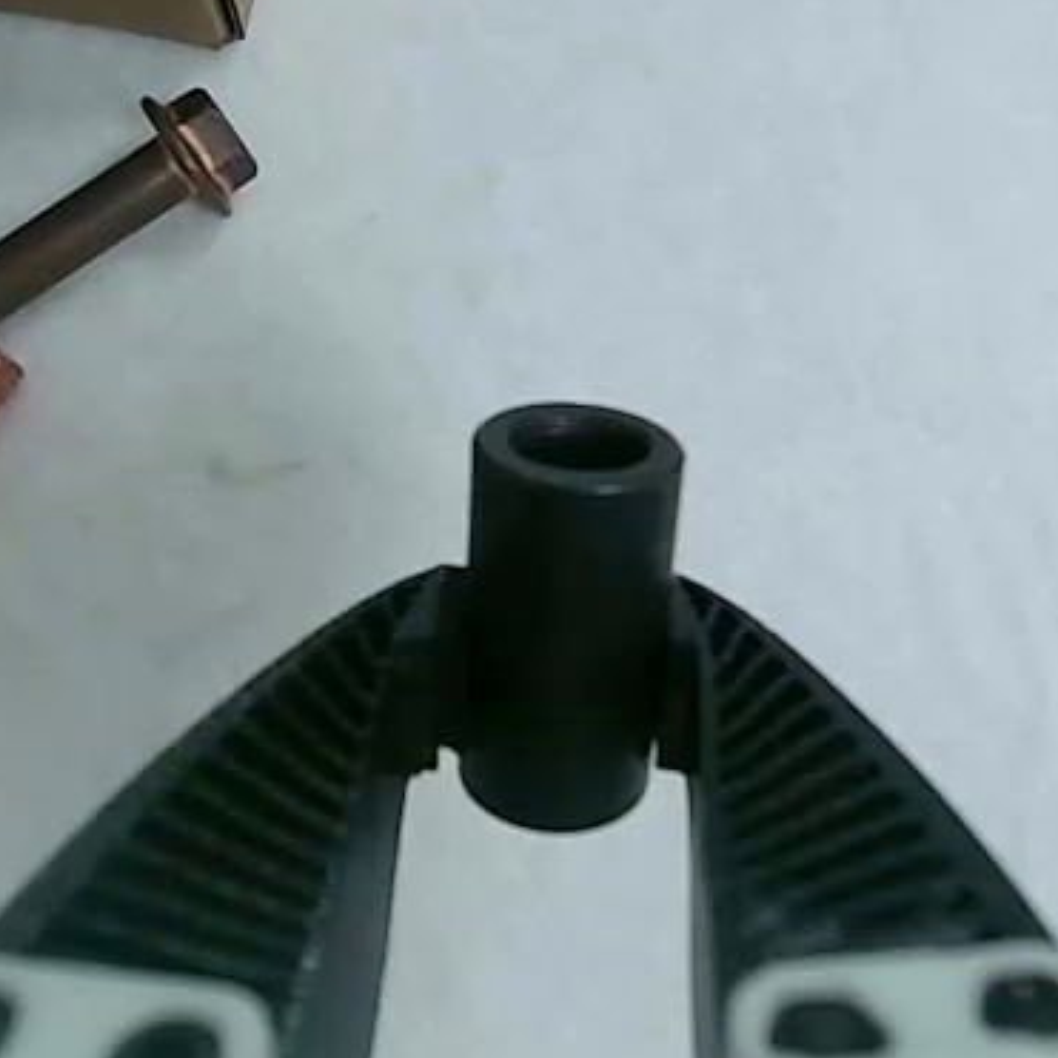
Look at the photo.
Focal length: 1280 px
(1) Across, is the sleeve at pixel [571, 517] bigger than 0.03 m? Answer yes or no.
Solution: no
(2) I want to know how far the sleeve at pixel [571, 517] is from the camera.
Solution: The depth is 116 mm.
